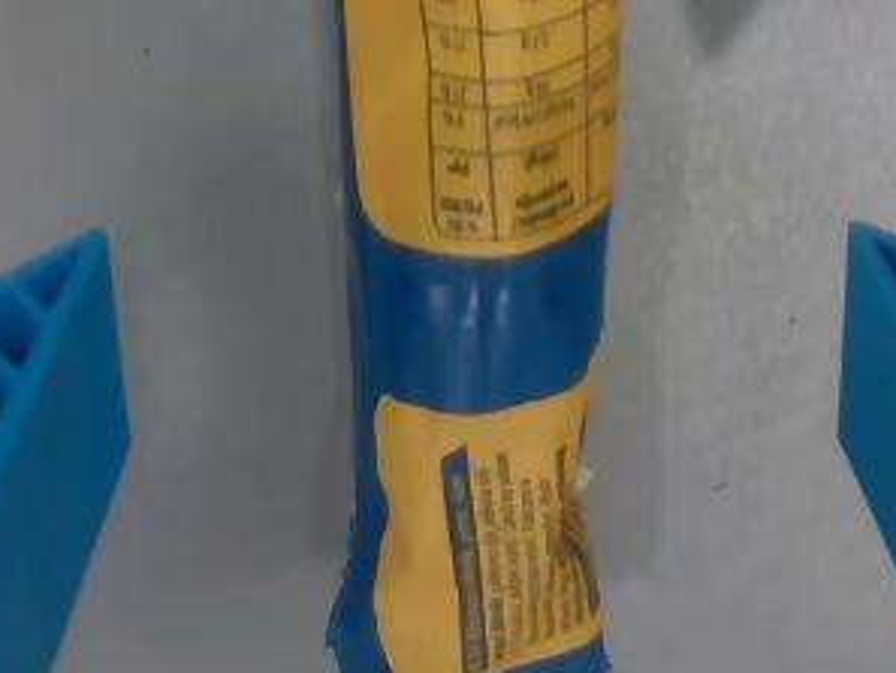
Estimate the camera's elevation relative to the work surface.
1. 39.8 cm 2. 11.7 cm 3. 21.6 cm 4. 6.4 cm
3
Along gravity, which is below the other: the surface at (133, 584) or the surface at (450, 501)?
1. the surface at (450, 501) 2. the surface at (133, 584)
2
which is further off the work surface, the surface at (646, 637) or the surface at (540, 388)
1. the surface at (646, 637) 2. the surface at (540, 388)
2
